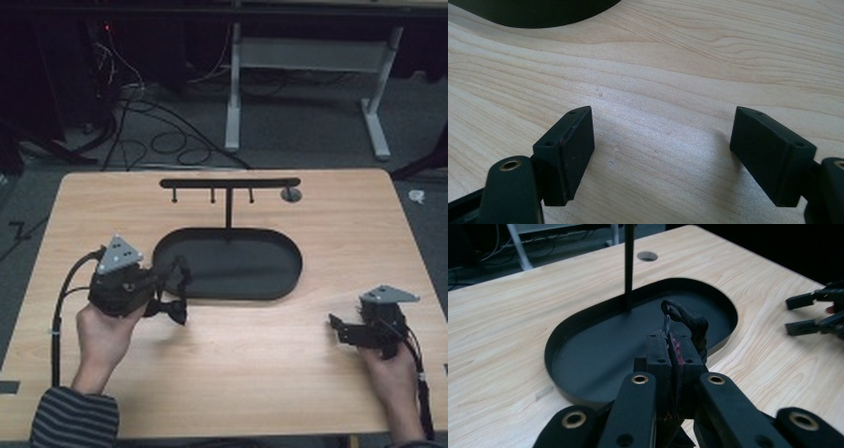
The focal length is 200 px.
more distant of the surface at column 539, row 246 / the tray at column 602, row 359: The surface at column 539, row 246.
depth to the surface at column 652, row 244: 0.517 m.
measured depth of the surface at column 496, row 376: 0.251 m.
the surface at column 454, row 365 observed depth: 0.257 m.
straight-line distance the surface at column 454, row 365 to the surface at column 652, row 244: 0.458 m.
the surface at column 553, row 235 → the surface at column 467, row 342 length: 1.910 m.
